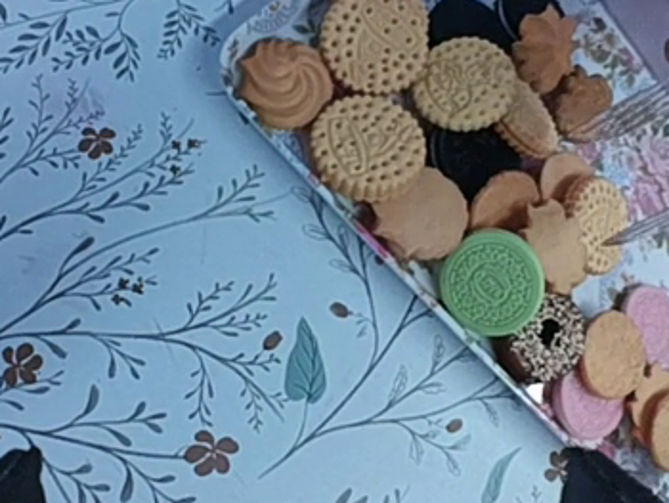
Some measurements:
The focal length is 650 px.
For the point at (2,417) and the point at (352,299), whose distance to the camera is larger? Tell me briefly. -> It's the point at (352,299).
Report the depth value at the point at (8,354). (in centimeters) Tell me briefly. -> Looks like 21.2 cm.
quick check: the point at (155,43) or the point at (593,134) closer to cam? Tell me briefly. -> The point at (155,43) sits closer.
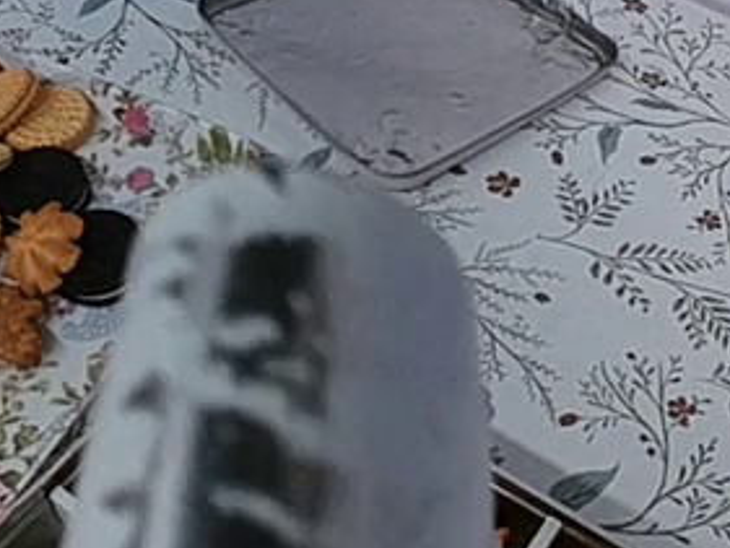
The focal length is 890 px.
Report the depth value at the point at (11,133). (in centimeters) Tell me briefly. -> Looks like 40.8 cm.
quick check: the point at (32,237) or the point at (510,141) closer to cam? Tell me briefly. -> The point at (32,237) sits closer.
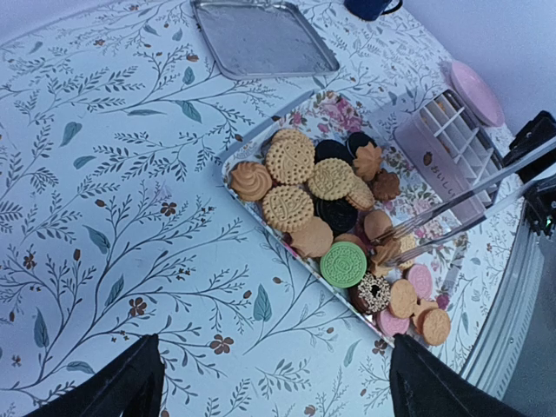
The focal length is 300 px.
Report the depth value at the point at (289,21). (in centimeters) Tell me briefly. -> Looks like 42.7 cm.
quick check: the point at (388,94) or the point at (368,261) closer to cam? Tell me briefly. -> The point at (368,261) sits closer.
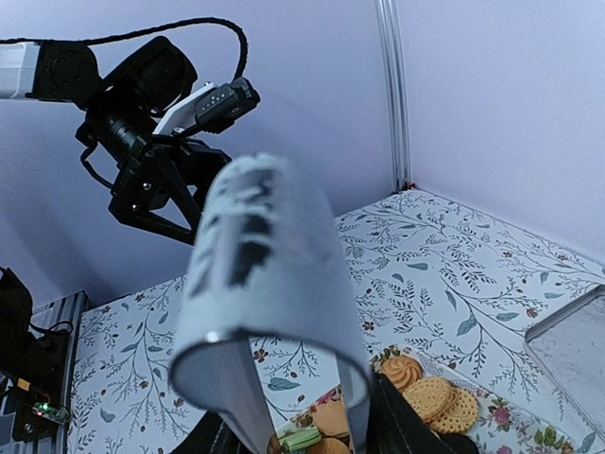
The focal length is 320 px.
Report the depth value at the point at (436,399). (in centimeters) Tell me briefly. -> Looks like 22.0 cm.
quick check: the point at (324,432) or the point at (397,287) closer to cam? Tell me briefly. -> The point at (324,432) sits closer.
